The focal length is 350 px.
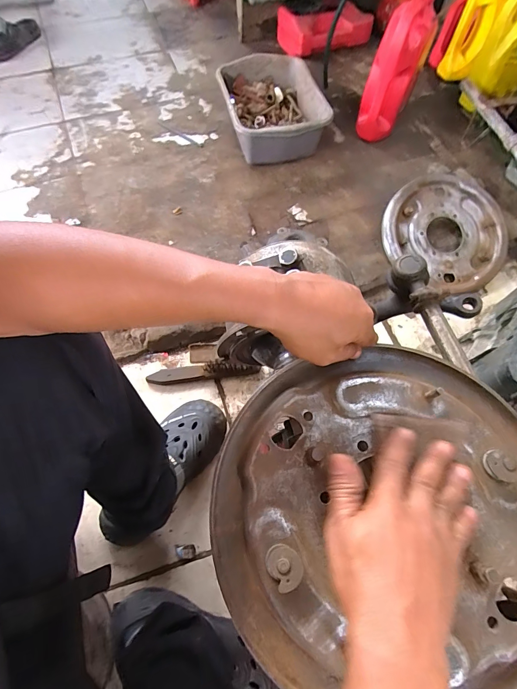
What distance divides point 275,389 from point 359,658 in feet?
0.678

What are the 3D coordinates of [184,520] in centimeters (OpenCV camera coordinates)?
(-13.5, 32.0, 59.8)

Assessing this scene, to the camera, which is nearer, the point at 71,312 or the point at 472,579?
the point at 71,312

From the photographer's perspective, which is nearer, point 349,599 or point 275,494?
point 349,599

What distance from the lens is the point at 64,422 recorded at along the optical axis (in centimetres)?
28.2

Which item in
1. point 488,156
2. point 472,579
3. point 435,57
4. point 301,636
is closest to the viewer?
point 301,636

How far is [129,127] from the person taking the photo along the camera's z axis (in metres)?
1.026

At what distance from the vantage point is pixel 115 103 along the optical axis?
1.068 metres

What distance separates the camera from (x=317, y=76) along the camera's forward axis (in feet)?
3.636

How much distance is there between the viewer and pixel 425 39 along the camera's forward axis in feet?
2.722

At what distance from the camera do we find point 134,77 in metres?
1.108

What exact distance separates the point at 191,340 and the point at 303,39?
951 mm

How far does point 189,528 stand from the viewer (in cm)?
59.3

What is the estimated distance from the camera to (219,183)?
968 millimetres

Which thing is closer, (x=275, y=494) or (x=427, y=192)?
(x=275, y=494)

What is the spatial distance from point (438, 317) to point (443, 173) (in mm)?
759

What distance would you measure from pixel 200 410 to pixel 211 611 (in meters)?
0.324

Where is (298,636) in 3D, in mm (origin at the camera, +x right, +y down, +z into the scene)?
(30, 226, 253)

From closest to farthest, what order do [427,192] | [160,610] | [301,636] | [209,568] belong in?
1. [301,636]
2. [160,610]
3. [209,568]
4. [427,192]

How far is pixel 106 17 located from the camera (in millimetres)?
1206

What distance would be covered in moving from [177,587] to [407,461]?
47.5 centimetres

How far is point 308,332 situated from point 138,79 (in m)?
1.230

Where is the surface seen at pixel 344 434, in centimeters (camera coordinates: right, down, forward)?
(7.9, 8.5, 31.8)
